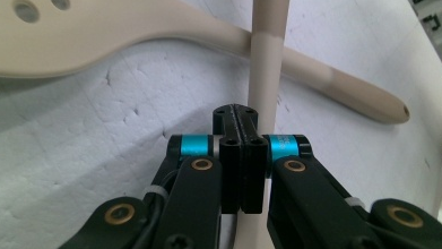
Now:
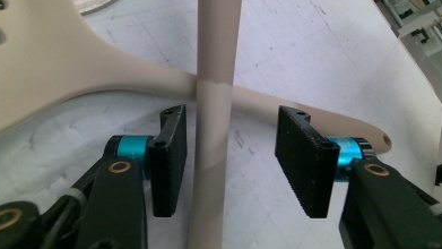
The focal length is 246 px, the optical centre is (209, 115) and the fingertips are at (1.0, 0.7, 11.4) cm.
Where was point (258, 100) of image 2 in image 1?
[301, 61]
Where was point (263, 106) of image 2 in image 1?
[305, 68]
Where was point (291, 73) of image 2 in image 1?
[320, 41]
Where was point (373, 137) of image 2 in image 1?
[395, 106]
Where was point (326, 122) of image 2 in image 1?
[354, 88]
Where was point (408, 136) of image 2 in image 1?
[421, 112]
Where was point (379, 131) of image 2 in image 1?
[399, 102]
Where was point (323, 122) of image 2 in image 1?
[352, 87]
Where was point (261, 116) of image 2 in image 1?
[302, 76]
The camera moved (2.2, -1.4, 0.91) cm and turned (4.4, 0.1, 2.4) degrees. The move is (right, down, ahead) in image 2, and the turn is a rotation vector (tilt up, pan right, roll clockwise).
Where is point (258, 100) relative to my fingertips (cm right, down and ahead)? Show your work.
Same point in image 1: (301, 61)
Lens distortion: small
Without the rotation = (301, 61) rotated by (-4.4, -0.1, -2.4) degrees = (297, 77)
Shift in x = 297 − 258 = 39 px
Pixels from centre = 297 − 209 = 88 px
Depth = (focal length × move right − pixels from centre × move ahead) / shift = (246 × 2.2 − 88 × 0.91) / 39 = (541.2 − 80.08) / 39 = 461.12 / 39 = 11.8 cm
Right of the camera = (x − centre x) × depth / focal length = (258 − 209) × 11.8 / 246 = 2.4 cm
Down from the camera = (y − centre y) × depth / focal length = (100 − 115) × 11.8 / 246 = -0.7 cm
Offset = (right, down, depth) − fingertips = (2.4, -0.7, 11.8) − (1.0, 0.7, 11.4) = (1.4, -1.4, 0.4) cm
Between the fingers? maybe
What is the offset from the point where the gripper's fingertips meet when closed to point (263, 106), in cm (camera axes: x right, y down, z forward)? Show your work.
Same point in image 1: (305, 68)
Lens distortion: small
Without the rotation = (305, 68) rotated by (-4.4, -0.1, -2.4) degrees = (302, 83)
Shift in x = 302 − 263 = 39 px
Pixels from centre = 302 − 209 = 93 px
Depth = (focal length × move right − pixels from centre × move ahead) / shift = (246 × 2.2 − 93 × 0.91) / 39 = (541.2 − 84.63) / 39 = 456.57 / 39 = 11.7 cm
Right of the camera = (x − centre x) × depth / focal length = (263 − 209) × 11.7 / 246 = 2.6 cm
Down from the camera = (y − centre y) × depth / focal length = (106 − 115) × 11.7 / 246 = -0.4 cm
Offset = (right, down, depth) − fingertips = (2.6, -0.4, 11.7) − (1.0, 0.7, 11.4) = (1.6, -1.1, 0.3) cm
Between the fingers? maybe
